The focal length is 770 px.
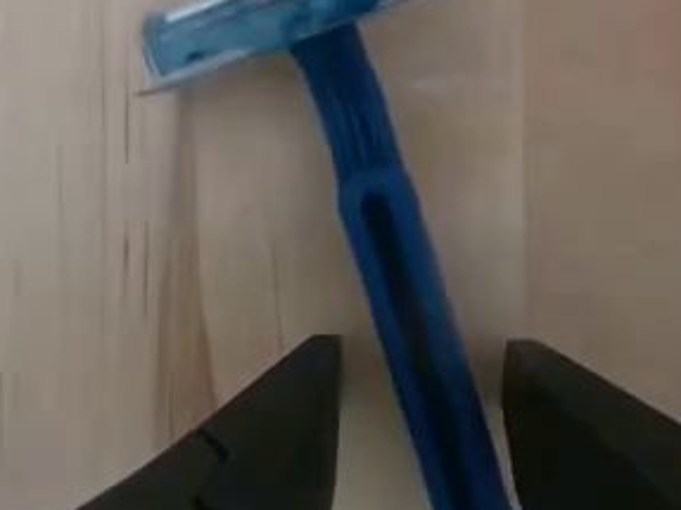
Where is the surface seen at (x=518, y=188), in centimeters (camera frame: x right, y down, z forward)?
(2.5, -0.9, 10.5)

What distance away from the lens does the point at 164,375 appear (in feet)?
0.35

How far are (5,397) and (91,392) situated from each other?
0.46 inches

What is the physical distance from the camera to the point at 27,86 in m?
0.10

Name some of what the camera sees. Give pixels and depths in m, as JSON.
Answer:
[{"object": "blue razor", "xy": [364, 219], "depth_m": 0.102}]

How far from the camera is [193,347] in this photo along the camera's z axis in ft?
0.35

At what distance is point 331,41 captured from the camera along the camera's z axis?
0.324ft

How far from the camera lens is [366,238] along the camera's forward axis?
102 millimetres

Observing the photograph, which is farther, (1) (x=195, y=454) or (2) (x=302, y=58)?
(2) (x=302, y=58)

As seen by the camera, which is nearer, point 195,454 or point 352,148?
point 195,454

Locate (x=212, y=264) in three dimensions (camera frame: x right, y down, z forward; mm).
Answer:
(-17, 1, 106)

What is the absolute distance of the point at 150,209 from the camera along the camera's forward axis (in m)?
0.10

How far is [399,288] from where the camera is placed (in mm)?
103

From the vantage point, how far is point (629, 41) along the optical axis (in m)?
0.10

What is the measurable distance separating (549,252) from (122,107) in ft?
0.20
